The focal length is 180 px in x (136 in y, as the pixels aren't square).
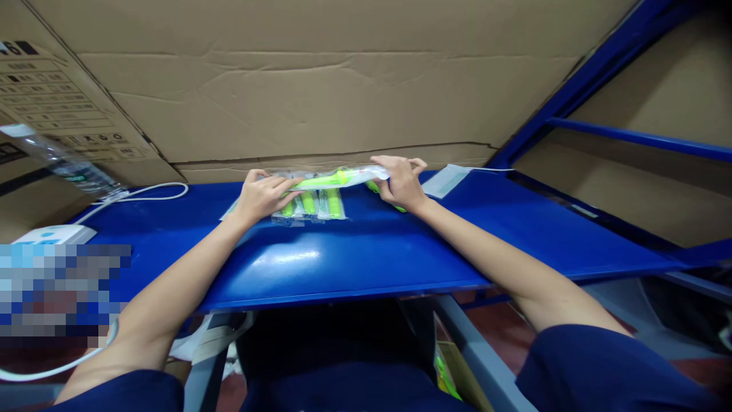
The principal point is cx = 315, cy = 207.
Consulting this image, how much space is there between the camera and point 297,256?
31.3 cm

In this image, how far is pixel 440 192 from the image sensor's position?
1.457 feet

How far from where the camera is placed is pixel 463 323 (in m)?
0.38

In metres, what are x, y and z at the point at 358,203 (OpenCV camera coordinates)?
(0.100, -0.012, 0.417)

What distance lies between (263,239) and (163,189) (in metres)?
0.36

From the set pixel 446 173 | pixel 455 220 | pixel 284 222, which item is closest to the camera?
pixel 455 220

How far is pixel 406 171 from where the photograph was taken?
290mm

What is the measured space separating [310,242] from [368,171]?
19.5cm

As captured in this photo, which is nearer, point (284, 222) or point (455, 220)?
point (455, 220)

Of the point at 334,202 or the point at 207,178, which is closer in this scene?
the point at 334,202

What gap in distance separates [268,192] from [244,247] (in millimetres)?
151

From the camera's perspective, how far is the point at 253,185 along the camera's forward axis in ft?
0.96

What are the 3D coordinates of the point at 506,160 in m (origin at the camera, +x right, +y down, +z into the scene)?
(0.549, -0.175, 0.522)

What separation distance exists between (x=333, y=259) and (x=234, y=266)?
165 mm

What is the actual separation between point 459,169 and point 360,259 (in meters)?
0.47

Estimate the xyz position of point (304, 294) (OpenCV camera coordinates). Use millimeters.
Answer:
(-16, 164, 260)

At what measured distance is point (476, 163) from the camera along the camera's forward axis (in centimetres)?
55.0

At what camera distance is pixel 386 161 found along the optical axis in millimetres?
285

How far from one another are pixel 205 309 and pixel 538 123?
830 mm

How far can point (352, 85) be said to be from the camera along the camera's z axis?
339mm

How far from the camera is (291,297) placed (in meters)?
0.26

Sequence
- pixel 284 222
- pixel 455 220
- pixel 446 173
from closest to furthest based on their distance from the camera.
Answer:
pixel 455 220 < pixel 284 222 < pixel 446 173
